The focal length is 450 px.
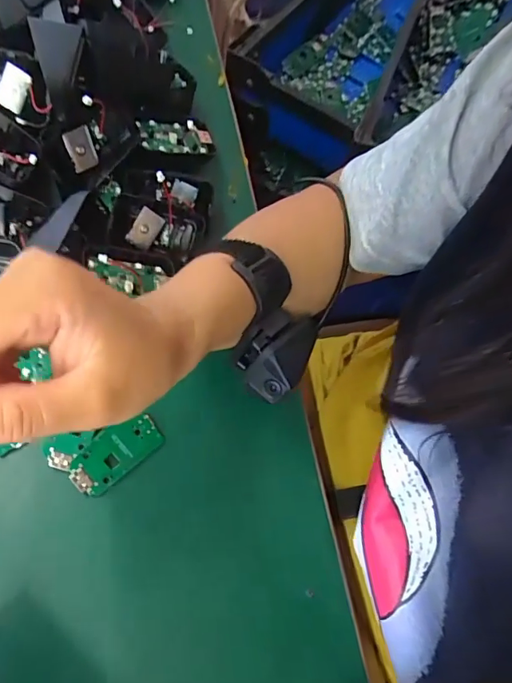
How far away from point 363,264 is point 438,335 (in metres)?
0.108

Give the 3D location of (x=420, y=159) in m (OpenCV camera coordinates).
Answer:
(0.082, -0.095, 0.291)

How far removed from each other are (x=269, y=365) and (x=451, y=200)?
0.420 feet

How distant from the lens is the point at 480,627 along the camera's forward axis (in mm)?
214

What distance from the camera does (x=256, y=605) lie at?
0.321 m

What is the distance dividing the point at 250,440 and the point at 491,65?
26.1 centimetres

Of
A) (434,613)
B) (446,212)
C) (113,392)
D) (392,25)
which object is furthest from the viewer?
(392,25)

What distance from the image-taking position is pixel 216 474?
357 mm

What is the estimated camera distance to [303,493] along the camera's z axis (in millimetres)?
363

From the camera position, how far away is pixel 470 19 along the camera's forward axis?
675mm

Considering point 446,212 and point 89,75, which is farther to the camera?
point 89,75

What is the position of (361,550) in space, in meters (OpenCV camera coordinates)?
(0.055, 0.123, 0.268)

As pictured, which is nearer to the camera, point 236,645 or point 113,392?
point 113,392

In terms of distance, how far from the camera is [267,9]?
169.2 centimetres

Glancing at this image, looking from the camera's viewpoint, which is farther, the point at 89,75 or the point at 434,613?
the point at 89,75

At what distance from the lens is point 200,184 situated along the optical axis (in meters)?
0.344

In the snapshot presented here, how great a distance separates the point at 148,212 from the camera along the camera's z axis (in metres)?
0.334

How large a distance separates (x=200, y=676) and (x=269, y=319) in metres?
0.242

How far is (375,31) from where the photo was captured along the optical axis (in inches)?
31.52

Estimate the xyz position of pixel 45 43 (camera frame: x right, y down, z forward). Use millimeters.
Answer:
(-146, -197, 302)

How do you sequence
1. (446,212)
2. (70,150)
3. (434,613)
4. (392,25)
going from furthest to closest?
(392,25)
(70,150)
(446,212)
(434,613)

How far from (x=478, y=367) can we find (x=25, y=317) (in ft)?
0.619

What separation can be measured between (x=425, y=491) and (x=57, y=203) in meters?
0.306
